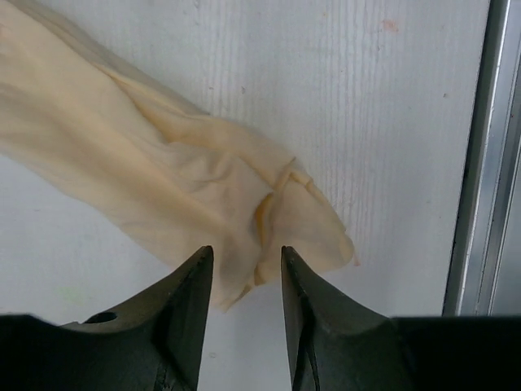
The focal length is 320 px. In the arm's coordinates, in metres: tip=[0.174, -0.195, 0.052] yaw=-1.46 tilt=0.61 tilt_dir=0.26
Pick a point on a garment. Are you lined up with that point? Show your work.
Garment: at (187, 179)
Where the gripper would land, going straight down: (256, 226)
Gap right in the image ~ -0.038 m
Gap up in the image ~ 0.027 m
Image right, in the arm's axes = (cos(yaw), sin(yaw)) = (cos(-1.46), sin(-1.46)) = (0.111, -0.994)
Image up, in the arm's axes = (-sin(yaw), cos(yaw)) = (0.994, 0.111)
Move = gap right * image right + gap up * image up = -0.038 * (0.111, -0.994) + 0.027 * (0.994, 0.111) = (0.023, 0.041) m
New position = tip + move = (0.174, -0.195) + (0.023, 0.041) = (0.197, -0.154) m
Length of the move = sqrt(0.023**2 + 0.041**2) = 0.047 m
Lined up (within 0.02 m)? 0.047 >= 0.02, so no
